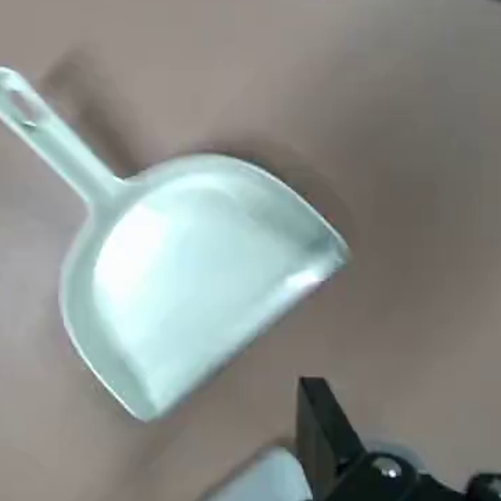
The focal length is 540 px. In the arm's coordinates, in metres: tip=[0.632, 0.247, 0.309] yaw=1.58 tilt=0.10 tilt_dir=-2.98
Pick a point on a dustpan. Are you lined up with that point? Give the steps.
Dustpan: at (184, 274)
Where the gripper would land: (173, 258)
Gap right in the image ≈ 0.010 m
Gap up in the image ≈ -0.013 m
Image right, in the arm's axes = (cos(yaw), sin(yaw)) = (cos(1.58), sin(1.58)) = (-0.009, 1.000)
Image up, in the arm's axes = (-sin(yaw), cos(yaw)) = (-1.000, -0.009)
Move = gap right * image right + gap up * image up = 0.010 * (-0.009, 1.000) + (-0.013) * (-1.000, -0.009) = (0.013, 0.010) m
New position = tip + move = (0.632, 0.247) + (0.013, 0.010) = (0.645, 0.257) m
Length of the move = sqrt(0.013^2 + 0.010^2) = 0.016 m
Lined up (within 0.02 m)? 0.016 < 0.02, so yes
